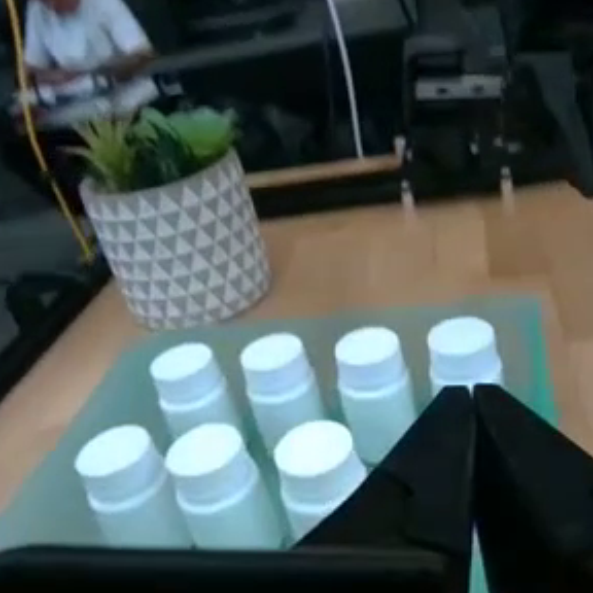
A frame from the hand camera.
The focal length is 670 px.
proximity winner the bottle seen at (223, 497) vs the cap seen at (369, 355): the bottle
the cap seen at (369, 355) measured width: 4 cm
